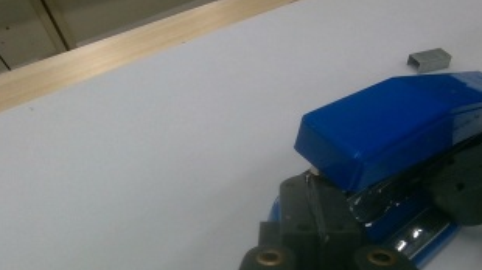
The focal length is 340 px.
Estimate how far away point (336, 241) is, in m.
0.06
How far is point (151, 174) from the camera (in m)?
0.17
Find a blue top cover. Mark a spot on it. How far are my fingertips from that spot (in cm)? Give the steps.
Where the fingertips would meet: at (302, 205), depth: about 11.4 cm
Blue top cover: at (380, 131), depth: about 9.0 cm
Forward = object depth - fingertip depth = 9.0 - 11.4 = -2.4 cm
Right of the fingertips: about 1.9 cm
Down from the fingertips: about -2.1 cm
Total distance = sqrt(forward^2 + right^2 + down^2) = sqrt((-2.4)^2 + 1.9^2 + (-2.1)^2) = 3.7 cm
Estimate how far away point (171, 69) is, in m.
0.23
